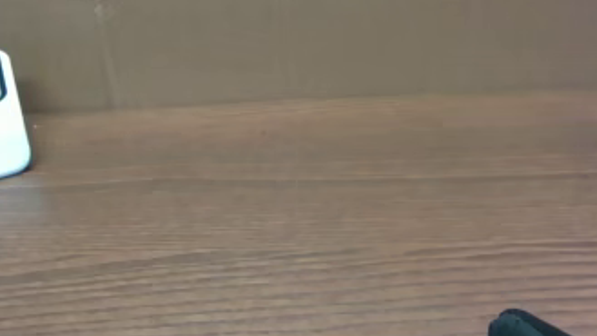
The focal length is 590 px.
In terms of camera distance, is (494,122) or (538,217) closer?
(538,217)

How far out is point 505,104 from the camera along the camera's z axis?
613mm

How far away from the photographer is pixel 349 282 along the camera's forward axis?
0.388m

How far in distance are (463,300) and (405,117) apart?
254 millimetres

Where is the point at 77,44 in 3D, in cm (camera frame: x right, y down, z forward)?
(-23.7, -13.2, 59.7)

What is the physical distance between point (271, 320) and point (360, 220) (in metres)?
0.118

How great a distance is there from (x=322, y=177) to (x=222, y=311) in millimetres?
171

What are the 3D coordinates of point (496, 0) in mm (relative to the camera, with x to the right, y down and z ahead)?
(190, -164, 598)

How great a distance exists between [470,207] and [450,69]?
0.724 ft

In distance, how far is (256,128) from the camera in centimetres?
58.2

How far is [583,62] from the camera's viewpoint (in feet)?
2.090

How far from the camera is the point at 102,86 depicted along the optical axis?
623 millimetres

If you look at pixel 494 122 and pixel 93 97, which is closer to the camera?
pixel 494 122

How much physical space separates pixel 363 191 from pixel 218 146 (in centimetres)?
15.0

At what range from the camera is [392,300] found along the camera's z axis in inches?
14.71

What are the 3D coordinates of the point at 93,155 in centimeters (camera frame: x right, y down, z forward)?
(-19.5, -1.1, 53.9)

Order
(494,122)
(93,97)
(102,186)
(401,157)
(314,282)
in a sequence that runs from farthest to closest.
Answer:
(93,97)
(494,122)
(401,157)
(102,186)
(314,282)

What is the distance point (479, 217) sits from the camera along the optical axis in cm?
44.9

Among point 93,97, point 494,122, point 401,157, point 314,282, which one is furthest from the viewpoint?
point 93,97

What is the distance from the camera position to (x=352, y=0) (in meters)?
0.589

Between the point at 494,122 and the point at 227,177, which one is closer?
the point at 227,177

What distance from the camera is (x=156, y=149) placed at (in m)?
0.547

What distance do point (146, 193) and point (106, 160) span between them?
0.079 metres
